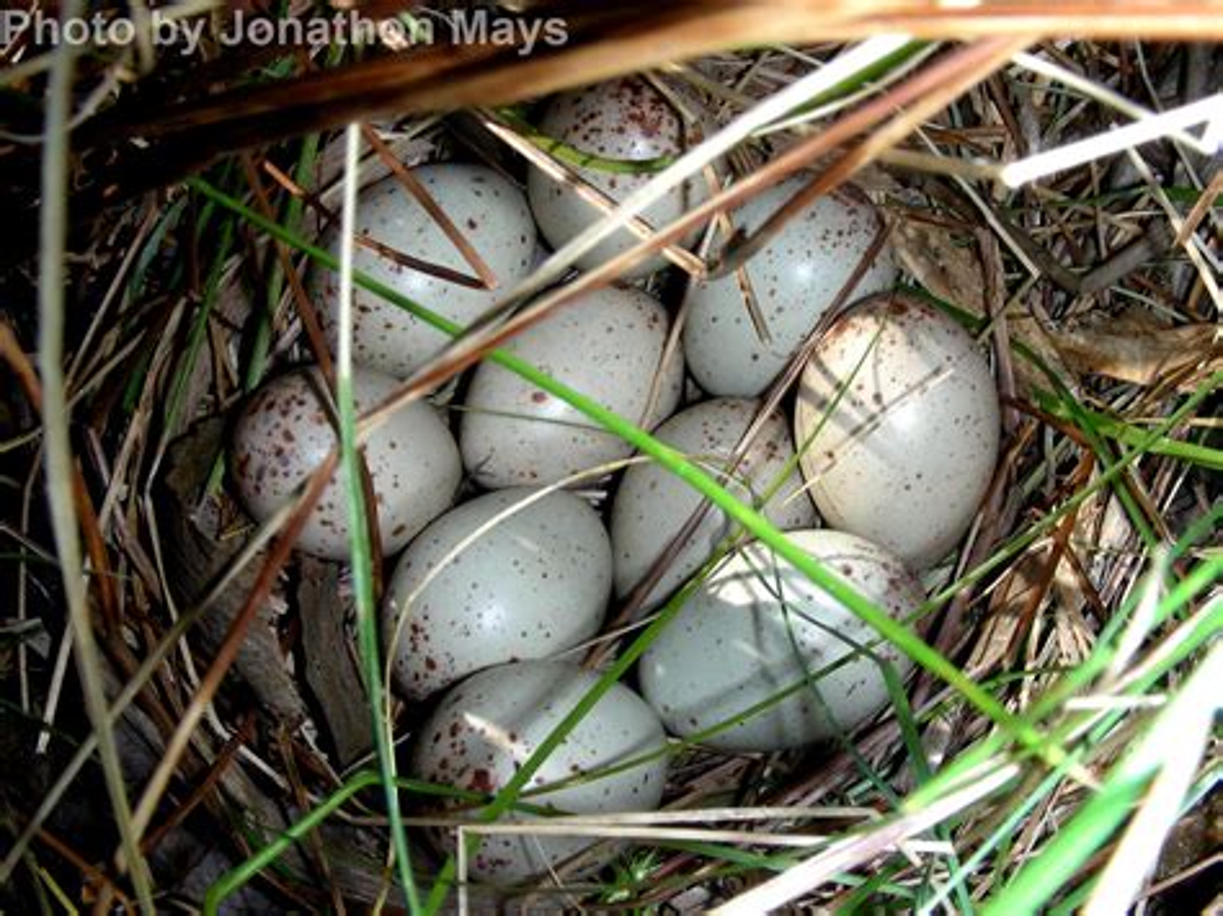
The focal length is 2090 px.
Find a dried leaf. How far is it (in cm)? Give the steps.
Pixel: (212, 563)
Endpoints: (171, 447), (282, 721)
Apparent size = √((282 - 171)² + (721 - 447)²) = 296 px
Actual size ≈ 4.4 cm
Distance from the camera = focal length · actual size / apparent size = 2090 · 4.4 / 296 = 31.1 cm
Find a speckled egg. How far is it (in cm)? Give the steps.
Pixel: (777, 648)
Endpoints: (656, 708), (914, 579)
Apparent size = √((914 - 656)² + (708 - 579)²) = 288 px
Actual size ≈ 4.2 cm
Distance from the camera = focal length · actual size / apparent size = 2090 · 4.2 / 288 = 30.5 cm
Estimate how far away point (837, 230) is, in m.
0.316
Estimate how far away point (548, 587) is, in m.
0.305
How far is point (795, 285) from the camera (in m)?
0.316
